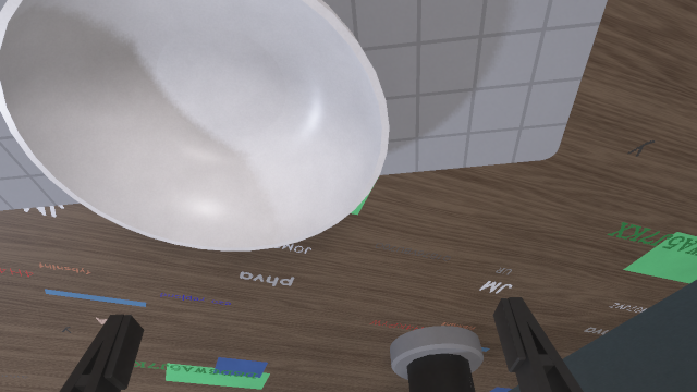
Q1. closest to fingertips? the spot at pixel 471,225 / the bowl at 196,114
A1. the bowl at 196,114

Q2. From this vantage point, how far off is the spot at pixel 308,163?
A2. 23.1 cm

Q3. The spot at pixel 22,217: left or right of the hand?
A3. left

